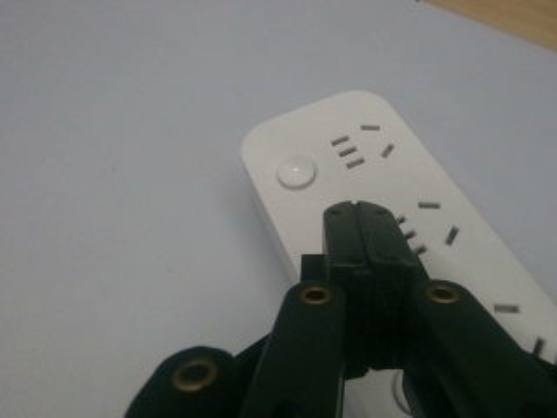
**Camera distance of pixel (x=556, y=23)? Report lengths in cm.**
Roughly 24.6 cm.

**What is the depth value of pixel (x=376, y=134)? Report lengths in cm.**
About 15.2 cm.

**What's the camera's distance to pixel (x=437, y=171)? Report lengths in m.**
Maybe 0.141 m.

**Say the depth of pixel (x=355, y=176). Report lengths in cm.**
That's 14.4 cm.

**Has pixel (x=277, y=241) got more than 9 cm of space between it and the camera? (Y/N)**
Y

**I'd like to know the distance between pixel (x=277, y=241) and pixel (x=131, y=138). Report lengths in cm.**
roughly 11.8 cm

